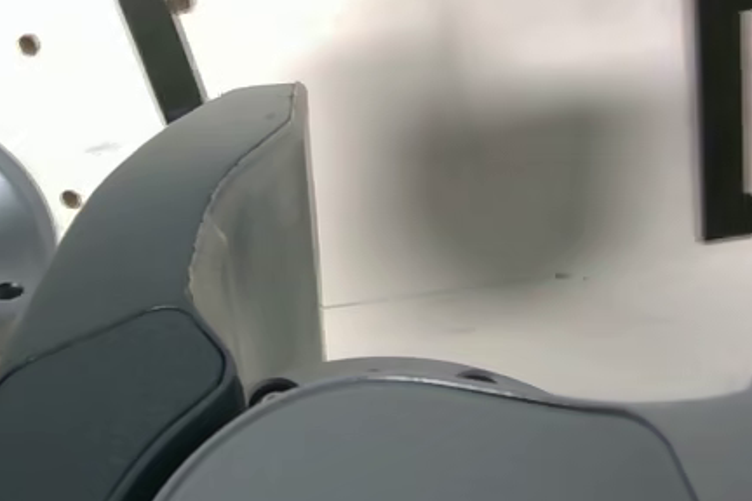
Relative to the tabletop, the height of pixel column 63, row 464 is 196 millimeters.
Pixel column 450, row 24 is 0 millimeters above the tabletop.
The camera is 236 millimeters above the tabletop.
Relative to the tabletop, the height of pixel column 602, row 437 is 194 millimeters.
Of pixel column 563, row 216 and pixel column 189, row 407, pixel column 189, row 407 is higher.
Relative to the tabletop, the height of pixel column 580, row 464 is 196 millimeters.
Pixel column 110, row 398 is 190 millimeters above the tabletop.
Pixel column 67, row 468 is 196 millimeters above the tabletop.
